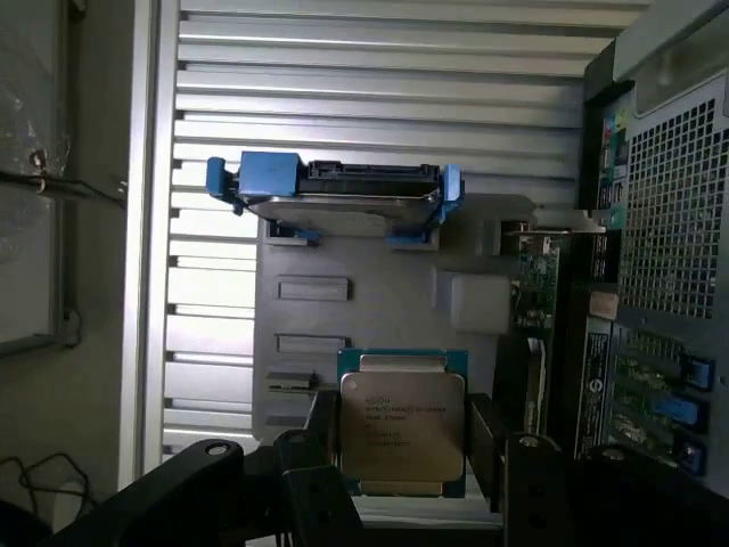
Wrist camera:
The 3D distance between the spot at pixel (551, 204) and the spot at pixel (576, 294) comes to 7.4 cm.
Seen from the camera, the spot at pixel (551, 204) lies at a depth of 35.6 cm.
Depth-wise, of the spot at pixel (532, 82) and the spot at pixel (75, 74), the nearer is the spot at pixel (532, 82).
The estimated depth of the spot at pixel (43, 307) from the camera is 112.1 cm.
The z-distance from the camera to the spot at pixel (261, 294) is 35.8 cm.
